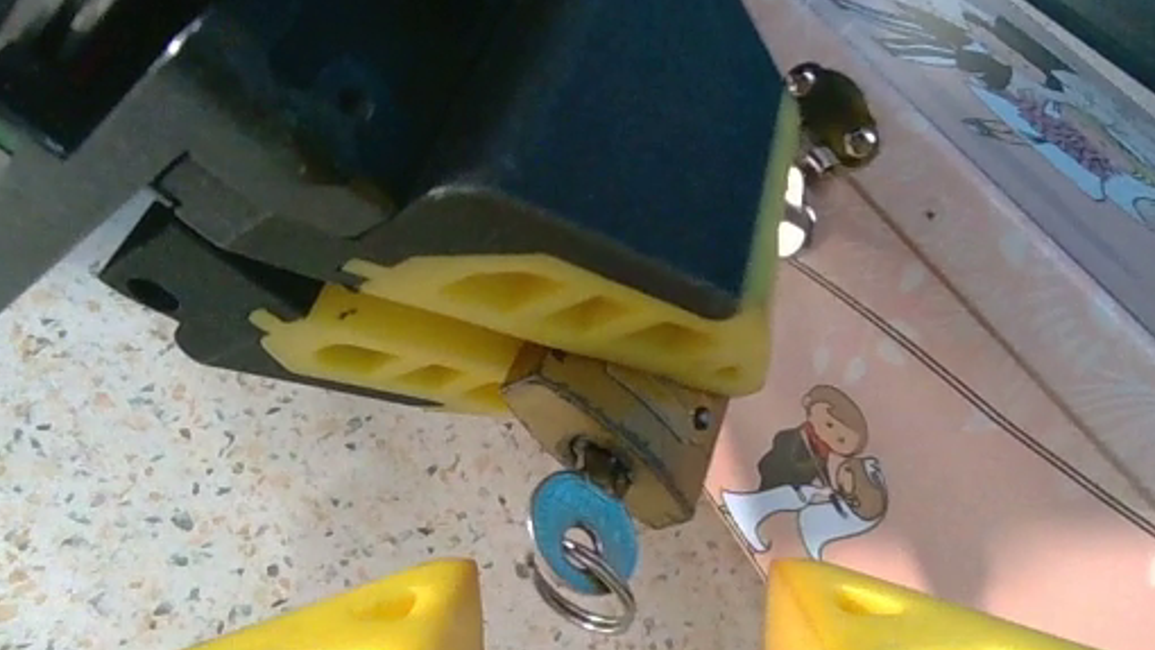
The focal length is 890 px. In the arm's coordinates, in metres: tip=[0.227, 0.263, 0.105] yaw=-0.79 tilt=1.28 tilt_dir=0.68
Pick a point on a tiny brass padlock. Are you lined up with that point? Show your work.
Tiny brass padlock: at (612, 415)
Where the gripper would land if it went straight down: below the image
Gap right in the image ≈ -0.002 m
Gap up in the image ≈ 0.022 m
Image right, in the arm's axes = (cos(yaw), sin(yaw)) = (cos(-0.79), sin(-0.79)) = (0.704, -0.710)
Image up, in the arm's axes = (-sin(yaw), cos(yaw)) = (0.710, 0.704)
Move = gap right × image right + gap up × image up = -0.002 × (0.704, -0.710) + 0.022 × (0.710, 0.704) = (0.014, 0.017) m
Target = tip + move = (0.227, 0.263) + (0.014, 0.017) = (0.241, 0.280) m
Length of the move = √(0.014² + 0.017²) = 0.022 m
Lined up (within 0.02 m)? 0.022 ≥ 0.02, so no
